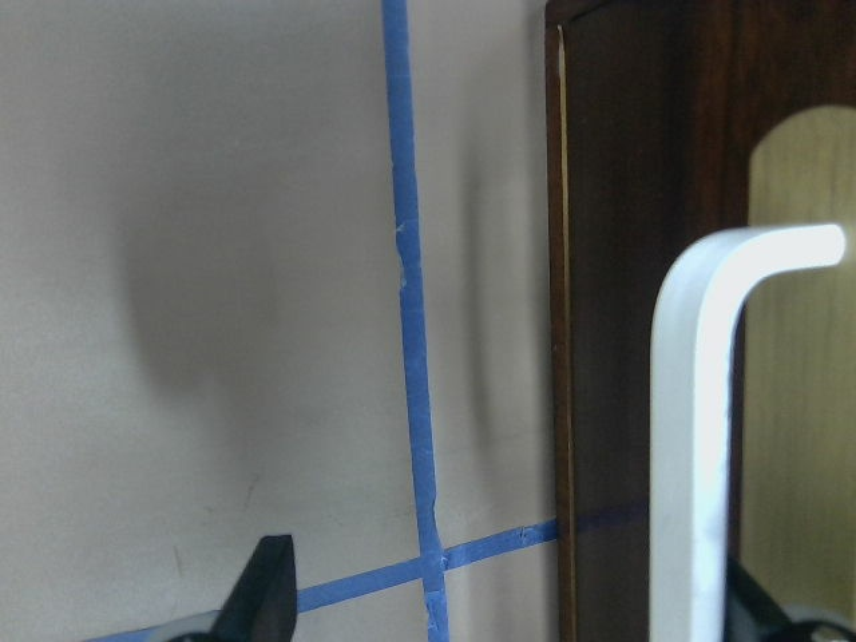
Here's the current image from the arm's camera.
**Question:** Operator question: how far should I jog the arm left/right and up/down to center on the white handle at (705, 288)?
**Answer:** Roughly 4.5 centimeters right and 6.8 centimeters up.

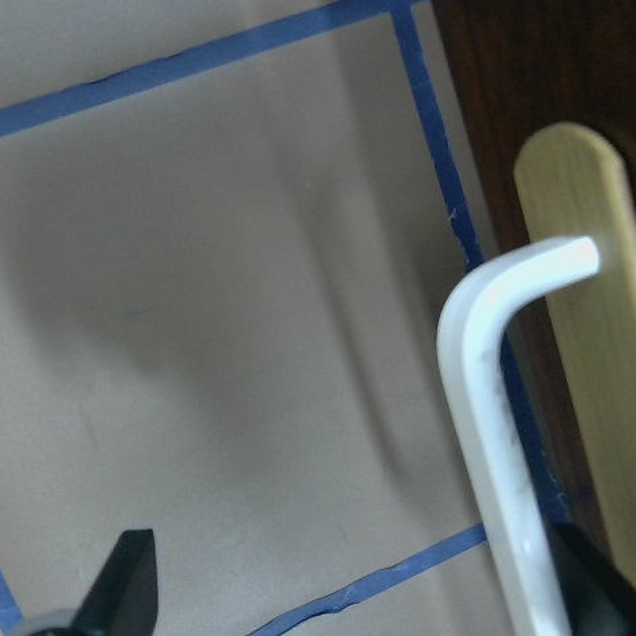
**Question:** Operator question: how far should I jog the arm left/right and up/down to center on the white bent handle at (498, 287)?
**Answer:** Roughly 3.5 centimeters right and 6.5 centimeters up.

